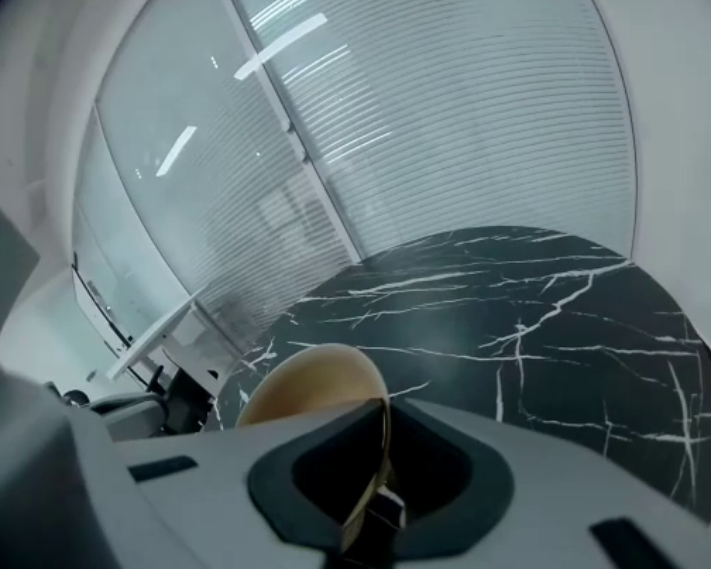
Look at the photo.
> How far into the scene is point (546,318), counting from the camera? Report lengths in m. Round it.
0.19
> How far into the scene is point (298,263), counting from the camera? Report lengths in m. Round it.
0.86
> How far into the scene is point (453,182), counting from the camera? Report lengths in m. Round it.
0.56
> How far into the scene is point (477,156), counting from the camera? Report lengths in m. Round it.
0.50
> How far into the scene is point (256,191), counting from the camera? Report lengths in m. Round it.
0.74
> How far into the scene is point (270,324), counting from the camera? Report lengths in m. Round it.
1.12
